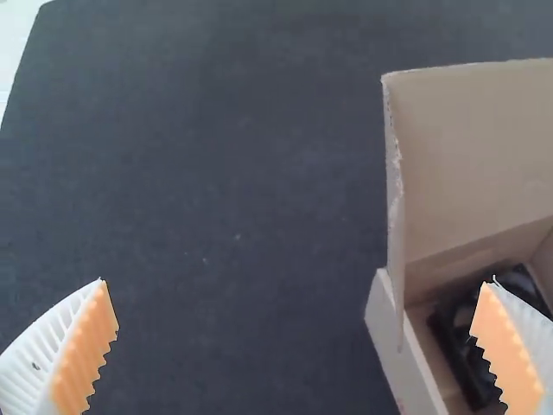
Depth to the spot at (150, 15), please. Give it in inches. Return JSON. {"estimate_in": 24.9}
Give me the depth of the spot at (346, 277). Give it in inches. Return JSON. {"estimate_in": 15.5}
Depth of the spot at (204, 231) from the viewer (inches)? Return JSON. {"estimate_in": 16.5}
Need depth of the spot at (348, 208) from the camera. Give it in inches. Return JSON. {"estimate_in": 17.0}
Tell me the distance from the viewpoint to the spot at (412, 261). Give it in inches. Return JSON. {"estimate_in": 12.1}
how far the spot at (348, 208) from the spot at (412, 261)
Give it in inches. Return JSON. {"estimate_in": 5.3}
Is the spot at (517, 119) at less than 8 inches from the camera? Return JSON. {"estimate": false}
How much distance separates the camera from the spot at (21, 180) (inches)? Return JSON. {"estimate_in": 17.9}
